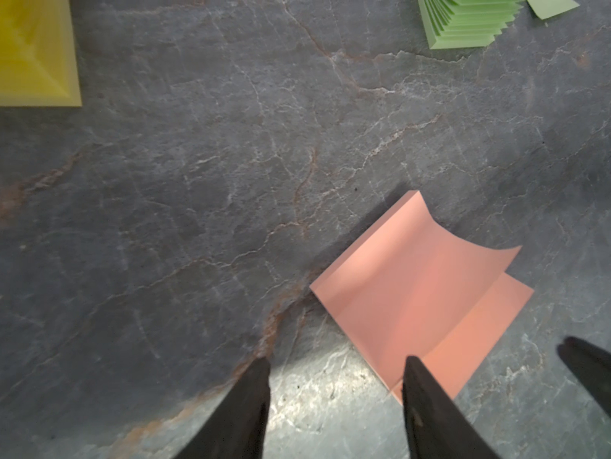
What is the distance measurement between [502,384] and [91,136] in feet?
0.836

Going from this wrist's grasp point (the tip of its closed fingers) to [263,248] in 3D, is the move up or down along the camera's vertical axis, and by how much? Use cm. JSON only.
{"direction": "up", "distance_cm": 4.1}

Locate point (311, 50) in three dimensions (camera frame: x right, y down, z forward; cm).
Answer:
(0.4, -9.0, 13.7)

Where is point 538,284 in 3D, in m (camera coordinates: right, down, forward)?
(0.166, 0.036, 0.168)

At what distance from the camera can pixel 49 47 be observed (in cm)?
10.0

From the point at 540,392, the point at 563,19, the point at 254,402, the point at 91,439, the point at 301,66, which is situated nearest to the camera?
the point at 254,402

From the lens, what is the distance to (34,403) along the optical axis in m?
0.107

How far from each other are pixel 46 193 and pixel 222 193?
6.4 centimetres

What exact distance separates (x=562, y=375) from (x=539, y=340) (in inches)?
1.33

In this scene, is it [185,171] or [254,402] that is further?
[185,171]

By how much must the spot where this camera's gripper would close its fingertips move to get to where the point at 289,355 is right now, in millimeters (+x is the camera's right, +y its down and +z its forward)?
(-17, 8, 32)

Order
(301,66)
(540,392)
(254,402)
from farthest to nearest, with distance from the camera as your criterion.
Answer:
(540,392), (301,66), (254,402)

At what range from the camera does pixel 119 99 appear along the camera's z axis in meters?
0.117

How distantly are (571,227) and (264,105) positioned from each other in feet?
0.778

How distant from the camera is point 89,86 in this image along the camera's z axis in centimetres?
11.5

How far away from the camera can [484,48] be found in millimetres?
166

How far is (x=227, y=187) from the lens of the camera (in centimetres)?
12.5

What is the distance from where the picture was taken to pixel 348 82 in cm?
14.1

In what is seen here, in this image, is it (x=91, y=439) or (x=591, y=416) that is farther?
(x=591, y=416)

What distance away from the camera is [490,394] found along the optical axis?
15.4 centimetres

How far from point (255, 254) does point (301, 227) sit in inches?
1.01

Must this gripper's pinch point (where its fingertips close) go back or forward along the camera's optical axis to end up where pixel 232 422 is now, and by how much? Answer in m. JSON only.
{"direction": "back", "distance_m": 0.027}

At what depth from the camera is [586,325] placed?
0.178m

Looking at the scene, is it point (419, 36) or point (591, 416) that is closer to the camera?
point (419, 36)

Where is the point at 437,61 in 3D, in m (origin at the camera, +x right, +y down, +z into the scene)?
(0.085, -0.101, 0.156)

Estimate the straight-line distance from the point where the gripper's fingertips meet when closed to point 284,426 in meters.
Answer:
0.053

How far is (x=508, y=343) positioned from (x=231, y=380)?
0.172 m
